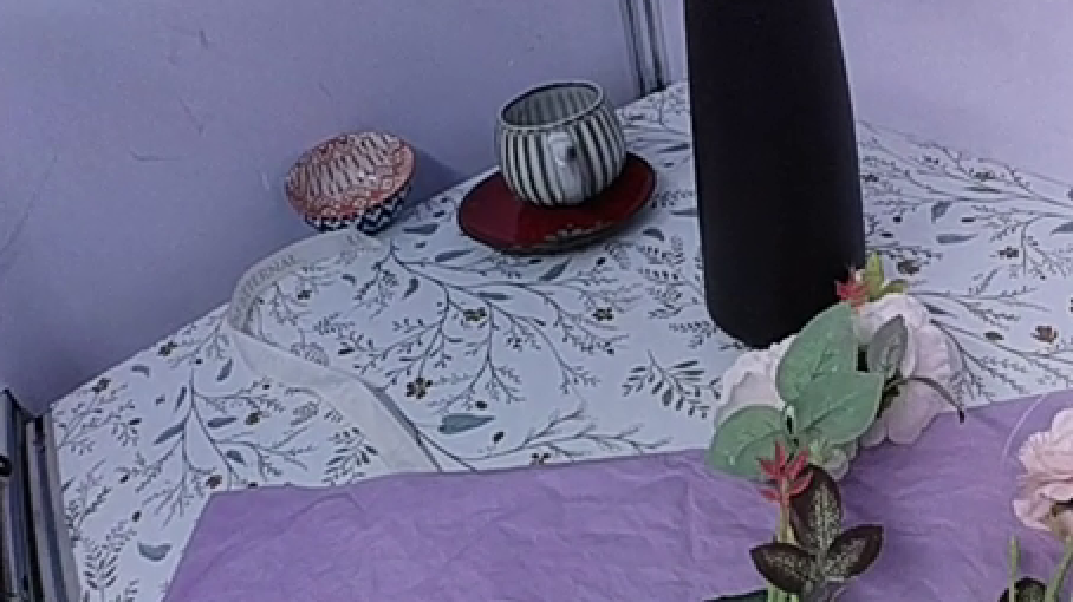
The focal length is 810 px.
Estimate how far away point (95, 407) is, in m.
0.521
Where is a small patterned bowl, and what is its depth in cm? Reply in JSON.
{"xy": [350, 182], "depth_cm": 66.8}
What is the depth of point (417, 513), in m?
0.395
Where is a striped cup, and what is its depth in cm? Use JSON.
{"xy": [558, 140], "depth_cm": 56.8}
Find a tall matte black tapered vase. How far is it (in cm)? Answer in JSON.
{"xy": [769, 95], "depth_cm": 37.3}
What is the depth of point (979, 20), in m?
0.549
